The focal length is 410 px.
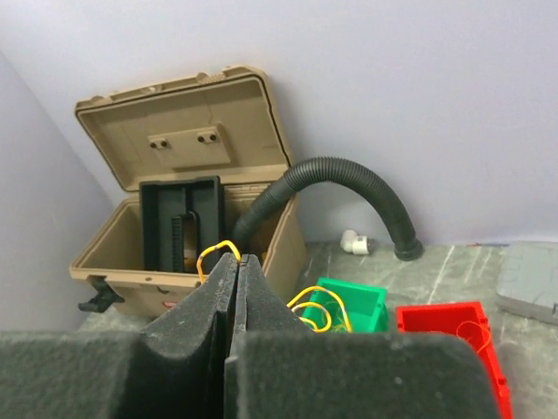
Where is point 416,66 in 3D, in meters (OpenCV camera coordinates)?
(0.198, -0.207, 0.600)

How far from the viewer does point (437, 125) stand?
652 millimetres

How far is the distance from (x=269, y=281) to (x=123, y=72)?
1.593ft

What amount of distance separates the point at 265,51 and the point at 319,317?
0.449 metres

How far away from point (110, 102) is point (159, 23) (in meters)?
0.193

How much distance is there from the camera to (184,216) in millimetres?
827

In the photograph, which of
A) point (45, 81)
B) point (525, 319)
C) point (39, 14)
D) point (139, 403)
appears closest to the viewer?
point (139, 403)

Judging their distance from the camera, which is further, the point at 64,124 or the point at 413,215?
the point at 64,124

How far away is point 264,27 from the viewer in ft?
2.058

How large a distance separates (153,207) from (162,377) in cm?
87.6

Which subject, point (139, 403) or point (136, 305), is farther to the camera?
point (136, 305)

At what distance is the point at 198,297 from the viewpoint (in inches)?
3.87

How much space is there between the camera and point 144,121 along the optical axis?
0.817 m

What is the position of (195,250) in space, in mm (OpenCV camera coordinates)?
(-176, 85, 843)

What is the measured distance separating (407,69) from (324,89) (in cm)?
12.9

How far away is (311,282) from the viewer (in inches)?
32.52

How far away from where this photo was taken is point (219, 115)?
75.9 cm

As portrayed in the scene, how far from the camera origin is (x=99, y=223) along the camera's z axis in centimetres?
102.3

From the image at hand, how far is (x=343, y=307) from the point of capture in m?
0.713

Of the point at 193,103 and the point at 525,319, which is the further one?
the point at 193,103

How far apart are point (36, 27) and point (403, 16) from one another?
0.670 m

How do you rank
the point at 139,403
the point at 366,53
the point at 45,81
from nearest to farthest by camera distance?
the point at 139,403
the point at 366,53
the point at 45,81

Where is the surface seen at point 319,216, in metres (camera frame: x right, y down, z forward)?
(0.083, 0.015, 0.864)
